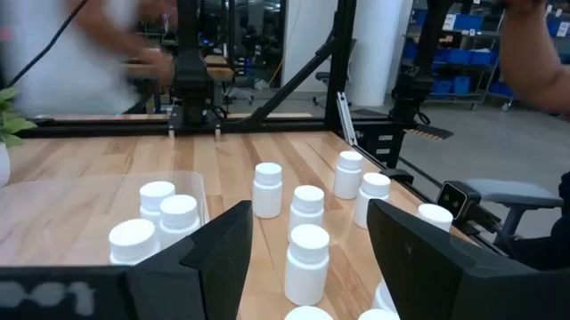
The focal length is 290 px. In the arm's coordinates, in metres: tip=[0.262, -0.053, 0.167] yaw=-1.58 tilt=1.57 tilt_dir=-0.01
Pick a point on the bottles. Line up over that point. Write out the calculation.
Bottles: pixel (308, 258)
Where the gripper would land: below the image
Gap right in the image ≈ 0.015 m
Gap up in the image ≈ 0.113 m
Image right, in the arm's axes = (cos(yaw), sin(yaw)) = (cos(-1.58), sin(-1.58)) = (-0.009, -1.000)
Image up, in the arm's axes = (-sin(yaw), cos(yaw)) = (1.000, -0.009)
Move = gap right × image right + gap up × image up = 0.015 × (-0.009, -1.000) + 0.113 × (1.000, -0.009) = (0.113, -0.016) m
New position = tip + move = (0.262, -0.053) + (0.113, -0.016) = (0.375, -0.069) m
Distance to move = √(0.113² + (-0.016)²) = 0.114 m
Lined up to begin with (within 0.02 m)? 0.114 ≥ 0.02, so no
